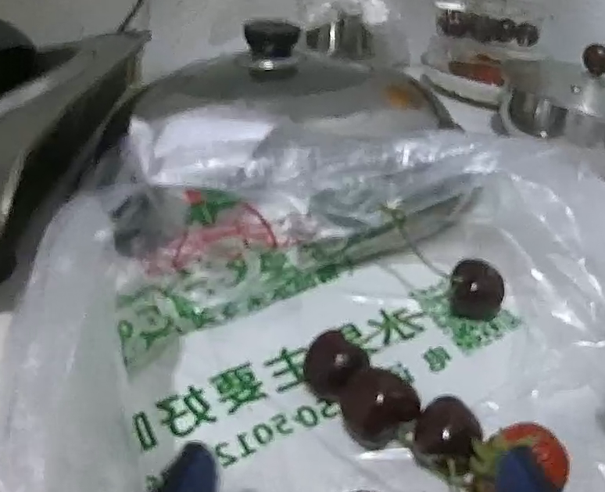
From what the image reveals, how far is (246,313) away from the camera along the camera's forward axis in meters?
0.233

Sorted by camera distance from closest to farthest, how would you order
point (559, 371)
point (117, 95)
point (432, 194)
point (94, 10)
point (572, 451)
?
1. point (572, 451)
2. point (559, 371)
3. point (432, 194)
4. point (117, 95)
5. point (94, 10)

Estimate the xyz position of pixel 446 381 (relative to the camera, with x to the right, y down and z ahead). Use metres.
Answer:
(0.062, 0.057, 0.194)

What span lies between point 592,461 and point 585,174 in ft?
0.444

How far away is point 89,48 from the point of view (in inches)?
16.06

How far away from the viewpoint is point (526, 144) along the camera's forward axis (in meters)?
0.211

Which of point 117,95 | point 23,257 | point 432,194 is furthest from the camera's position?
point 117,95

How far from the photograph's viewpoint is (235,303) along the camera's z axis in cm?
23.3

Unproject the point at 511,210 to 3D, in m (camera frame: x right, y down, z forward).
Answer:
(0.102, -0.020, 0.221)

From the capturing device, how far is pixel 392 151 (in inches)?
8.64

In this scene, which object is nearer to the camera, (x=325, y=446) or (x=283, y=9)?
(x=325, y=446)

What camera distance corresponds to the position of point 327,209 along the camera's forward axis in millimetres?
231

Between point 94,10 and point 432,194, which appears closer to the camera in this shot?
point 432,194

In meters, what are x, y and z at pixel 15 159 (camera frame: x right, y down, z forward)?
(-0.157, -0.054, 0.228)

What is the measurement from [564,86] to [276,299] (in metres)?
0.295

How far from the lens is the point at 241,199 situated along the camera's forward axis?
0.221 meters

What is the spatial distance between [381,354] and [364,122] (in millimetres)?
163

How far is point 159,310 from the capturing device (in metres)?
0.213

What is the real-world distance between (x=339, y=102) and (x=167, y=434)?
9.02 inches

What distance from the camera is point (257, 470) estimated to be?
163mm

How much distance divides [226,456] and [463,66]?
0.460m

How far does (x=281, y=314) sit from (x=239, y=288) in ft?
0.080

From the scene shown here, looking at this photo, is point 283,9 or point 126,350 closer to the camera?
point 126,350
